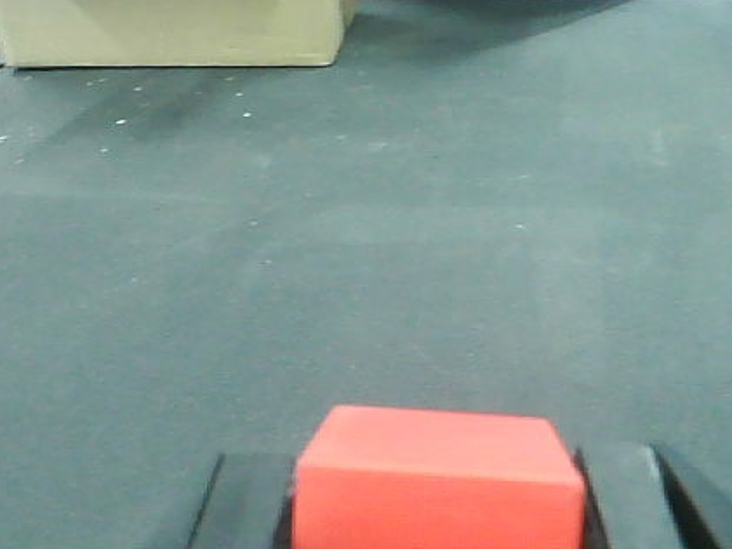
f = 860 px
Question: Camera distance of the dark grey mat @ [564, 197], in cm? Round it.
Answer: approximately 77 cm

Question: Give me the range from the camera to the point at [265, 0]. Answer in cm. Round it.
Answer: approximately 110 cm

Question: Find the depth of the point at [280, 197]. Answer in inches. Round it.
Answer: approximately 32 in

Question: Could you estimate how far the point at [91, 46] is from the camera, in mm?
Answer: approximately 1168 mm

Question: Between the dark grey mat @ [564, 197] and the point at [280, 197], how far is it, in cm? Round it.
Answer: approximately 26 cm

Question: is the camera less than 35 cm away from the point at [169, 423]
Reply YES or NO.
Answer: NO

